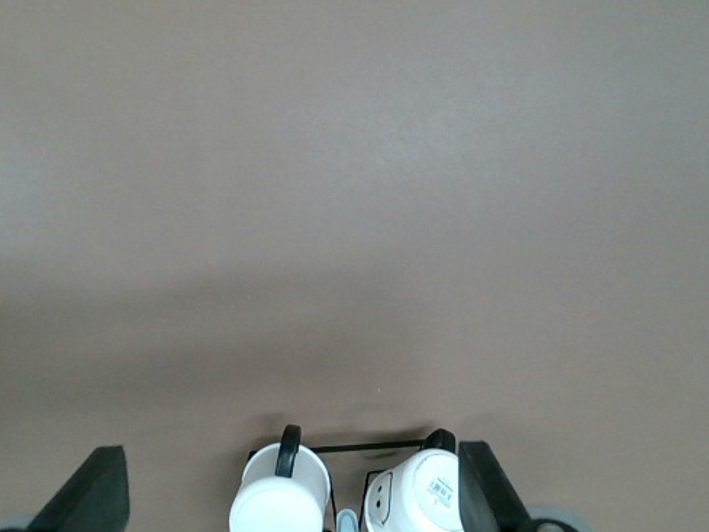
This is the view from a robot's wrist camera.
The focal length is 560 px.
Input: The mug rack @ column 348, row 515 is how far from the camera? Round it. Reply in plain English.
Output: Close to 55 cm.
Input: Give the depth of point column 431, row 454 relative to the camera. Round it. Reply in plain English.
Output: Close to 53 cm.
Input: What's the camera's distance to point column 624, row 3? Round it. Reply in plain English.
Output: Roughly 61 cm from the viewpoint.
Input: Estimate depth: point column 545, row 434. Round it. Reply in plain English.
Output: I'd estimate 67 cm.
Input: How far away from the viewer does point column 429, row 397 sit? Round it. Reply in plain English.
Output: Its depth is about 66 cm.
